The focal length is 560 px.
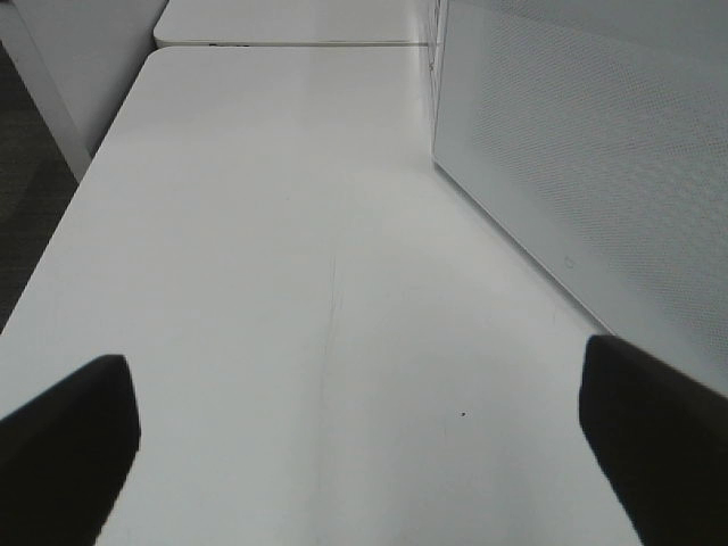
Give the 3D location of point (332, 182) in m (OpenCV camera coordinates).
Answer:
(-0.028, -0.062, 0.531)

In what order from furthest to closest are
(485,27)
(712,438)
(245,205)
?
(245,205)
(485,27)
(712,438)

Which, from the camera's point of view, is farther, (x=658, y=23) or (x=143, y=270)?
(x=143, y=270)

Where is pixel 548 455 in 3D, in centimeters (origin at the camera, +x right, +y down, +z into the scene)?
(11.7, 13.0, 35.4)

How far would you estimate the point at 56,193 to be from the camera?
1.739 meters

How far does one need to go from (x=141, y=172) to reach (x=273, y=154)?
128mm

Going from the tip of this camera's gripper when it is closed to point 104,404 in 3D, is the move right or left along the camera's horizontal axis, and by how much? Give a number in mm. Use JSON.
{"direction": "left", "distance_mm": 48}

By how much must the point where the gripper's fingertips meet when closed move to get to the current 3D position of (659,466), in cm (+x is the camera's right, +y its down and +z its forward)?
(5.0, 0.5, -2.5)

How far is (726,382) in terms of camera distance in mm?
325

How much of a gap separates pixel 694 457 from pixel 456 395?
0.305 metres

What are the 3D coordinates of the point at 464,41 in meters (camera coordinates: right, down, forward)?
(0.077, -0.155, 0.424)

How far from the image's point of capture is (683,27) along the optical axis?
0.269m

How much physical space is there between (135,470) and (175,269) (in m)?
0.165

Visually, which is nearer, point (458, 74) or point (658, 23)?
point (658, 23)

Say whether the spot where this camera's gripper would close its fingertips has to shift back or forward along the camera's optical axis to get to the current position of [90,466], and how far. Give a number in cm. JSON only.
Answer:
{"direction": "back", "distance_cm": 1.8}

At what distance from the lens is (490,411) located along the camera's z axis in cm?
37.5

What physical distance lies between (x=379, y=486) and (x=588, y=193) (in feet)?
0.748

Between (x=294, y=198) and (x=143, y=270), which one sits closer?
(x=143, y=270)

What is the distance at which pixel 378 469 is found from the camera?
351 millimetres

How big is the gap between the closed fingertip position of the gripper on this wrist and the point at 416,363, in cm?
28.6

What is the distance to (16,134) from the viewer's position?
6.387 feet

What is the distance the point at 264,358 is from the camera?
40.6 centimetres

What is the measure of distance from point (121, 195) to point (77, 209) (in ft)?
0.127

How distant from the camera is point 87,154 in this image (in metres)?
0.589

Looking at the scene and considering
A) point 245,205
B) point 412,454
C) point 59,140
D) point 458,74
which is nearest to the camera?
point 412,454

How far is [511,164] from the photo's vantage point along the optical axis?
1.411 ft
